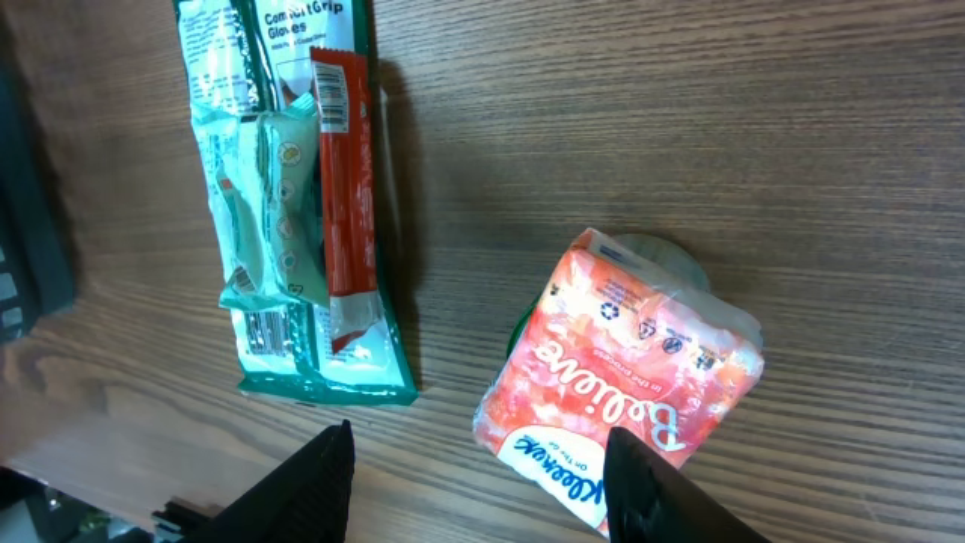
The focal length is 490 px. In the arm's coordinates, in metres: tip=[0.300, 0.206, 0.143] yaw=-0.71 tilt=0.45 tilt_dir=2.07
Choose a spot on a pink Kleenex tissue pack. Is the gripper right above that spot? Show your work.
Pink Kleenex tissue pack: pixel (618, 362)
Where the gripper would land: (544, 359)
Gap right in the image ≈ 0.019 m
Gap up in the image ≈ 0.003 m
Image right, in the arm's axes = (cos(yaw), sin(yaw)) = (cos(-0.71), sin(-0.71)) = (0.758, -0.652)
Image up, in the arm's axes = (-sin(yaw), cos(yaw)) = (0.652, 0.758)
Move = gap right × image right + gap up × image up = 0.019 × (0.758, -0.652) + 0.003 × (0.652, 0.758) = (0.016, -0.010) m
Target = tip + move = (0.300, 0.206) + (0.016, -0.010) = (0.316, 0.196) m
Distance to move = √(0.016² + (-0.010)²) = 0.019 m
Lined up (within 0.02 m)? 0.019 < 0.02, so yes
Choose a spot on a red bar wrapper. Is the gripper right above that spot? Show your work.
Red bar wrapper: pixel (346, 180)
Where the gripper would land: (544, 359)
Gap right in the image ≈ -0.131 m
Gap up in the image ≈ 0.037 m
Image right, in the arm's axes = (cos(yaw), sin(yaw)) = (cos(-0.71), sin(-0.71)) = (0.758, -0.652)
Image up, in the arm's axes = (-sin(yaw), cos(yaw)) = (0.652, 0.758)
Move = gap right × image right + gap up × image up = -0.131 × (0.758, -0.652) + 0.037 × (0.652, 0.758) = (-0.075, 0.113) m
Target = tip + move = (0.300, 0.206) + (-0.075, 0.113) = (0.225, 0.319) m
Distance to move = √((-0.075)² + 0.113²) = 0.136 m
Lined up (within 0.02 m)? 0.136 ≥ 0.02, so no
